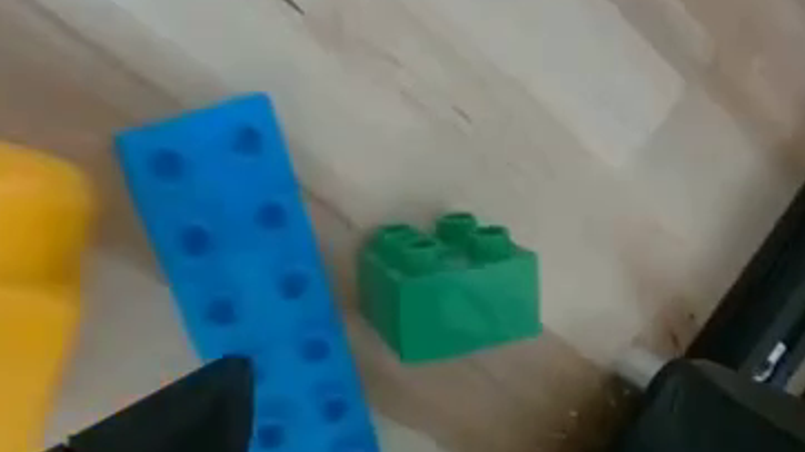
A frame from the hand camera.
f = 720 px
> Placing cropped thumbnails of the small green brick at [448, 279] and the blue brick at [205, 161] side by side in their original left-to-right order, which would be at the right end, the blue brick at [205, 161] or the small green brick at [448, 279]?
the small green brick
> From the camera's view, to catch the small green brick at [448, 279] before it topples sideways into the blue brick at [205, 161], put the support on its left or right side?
left
